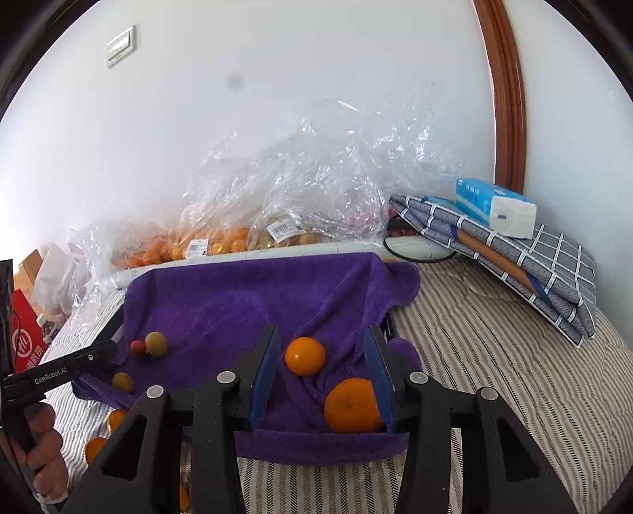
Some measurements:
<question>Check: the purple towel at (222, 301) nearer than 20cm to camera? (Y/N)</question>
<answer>N.</answer>
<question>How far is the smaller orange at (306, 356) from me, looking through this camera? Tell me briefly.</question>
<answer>About 17.2cm.</answer>
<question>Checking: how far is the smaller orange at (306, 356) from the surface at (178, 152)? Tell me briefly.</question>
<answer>I'd say 44.1cm.</answer>
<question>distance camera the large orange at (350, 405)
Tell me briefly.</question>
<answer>The large orange at (350, 405) sits about 12.7cm away.</answer>
